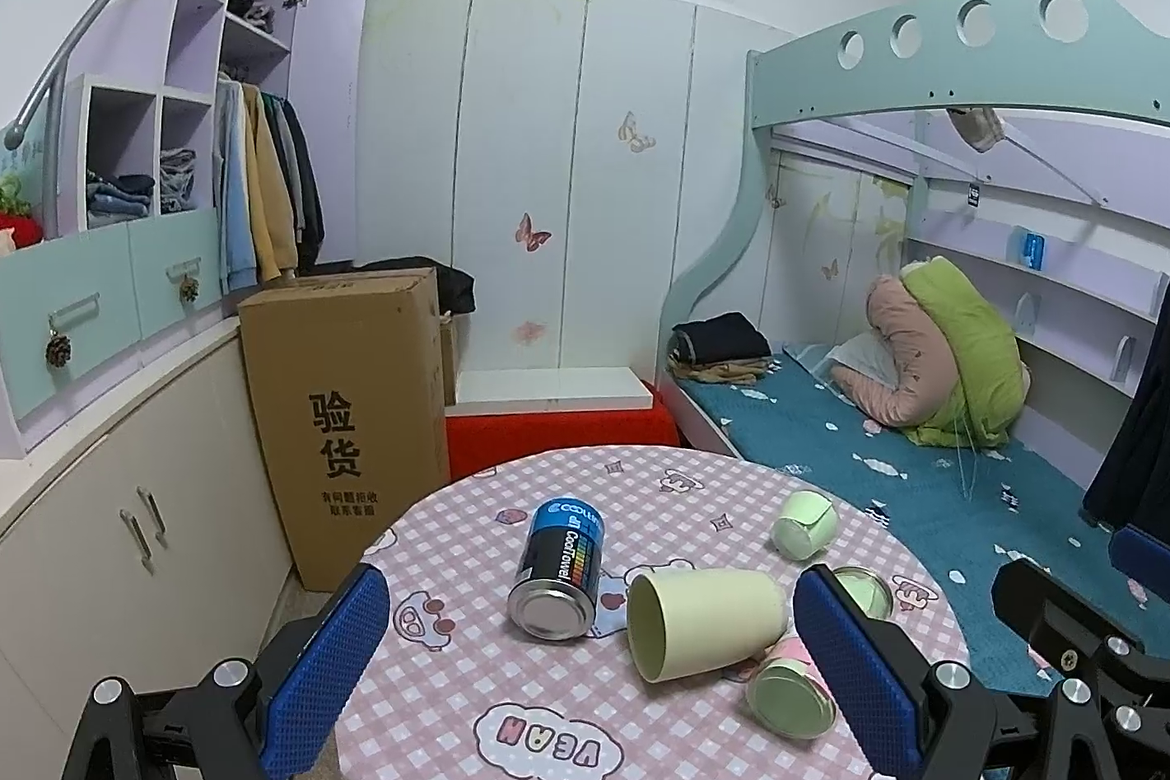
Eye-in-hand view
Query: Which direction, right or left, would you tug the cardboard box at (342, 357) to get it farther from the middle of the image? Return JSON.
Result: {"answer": "left"}
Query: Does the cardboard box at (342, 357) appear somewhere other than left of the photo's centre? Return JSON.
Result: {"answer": "no"}
